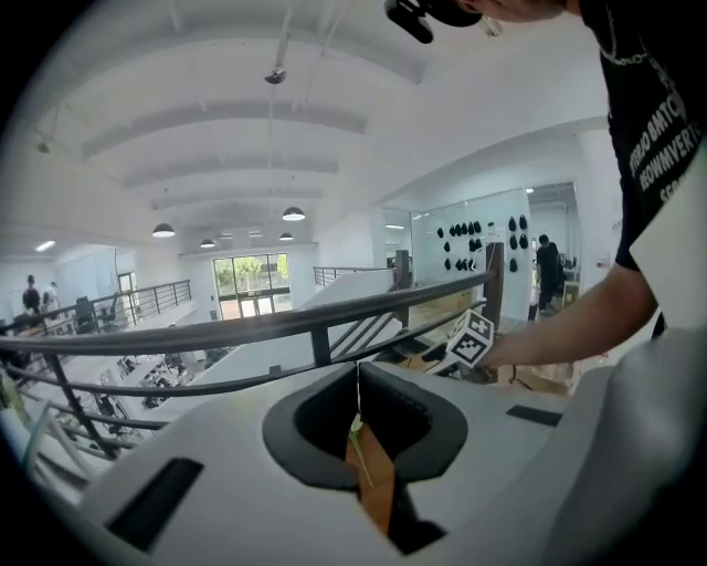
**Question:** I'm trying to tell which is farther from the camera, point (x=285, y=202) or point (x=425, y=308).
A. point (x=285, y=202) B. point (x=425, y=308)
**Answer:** A.

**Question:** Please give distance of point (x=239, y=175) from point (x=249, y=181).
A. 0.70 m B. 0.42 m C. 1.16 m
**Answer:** B.

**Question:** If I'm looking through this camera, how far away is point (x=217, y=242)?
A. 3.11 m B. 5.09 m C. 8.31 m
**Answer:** B.

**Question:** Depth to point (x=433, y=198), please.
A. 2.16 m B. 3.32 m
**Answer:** B.

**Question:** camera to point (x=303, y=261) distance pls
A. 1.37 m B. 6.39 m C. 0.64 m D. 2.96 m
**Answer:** B.

